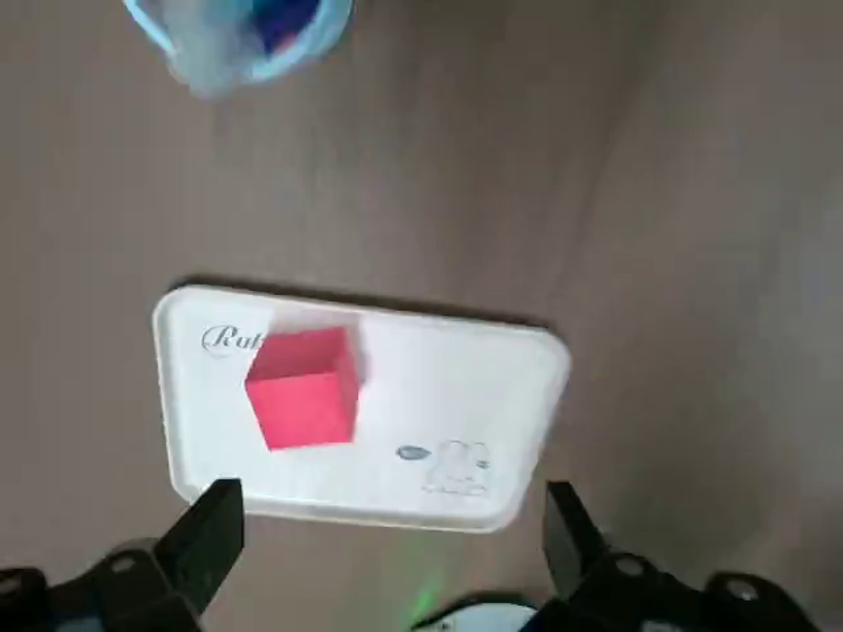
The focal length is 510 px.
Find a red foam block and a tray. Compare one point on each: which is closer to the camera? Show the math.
Red foam block: at (302, 387), depth ≈ 34.6 cm
Tray: at (462, 395), depth ≈ 42.5 cm
Depths: 34.6 < 42.5
Closer: red foam block
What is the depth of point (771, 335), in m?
0.405
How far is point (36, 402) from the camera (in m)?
0.419
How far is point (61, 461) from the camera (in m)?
0.449
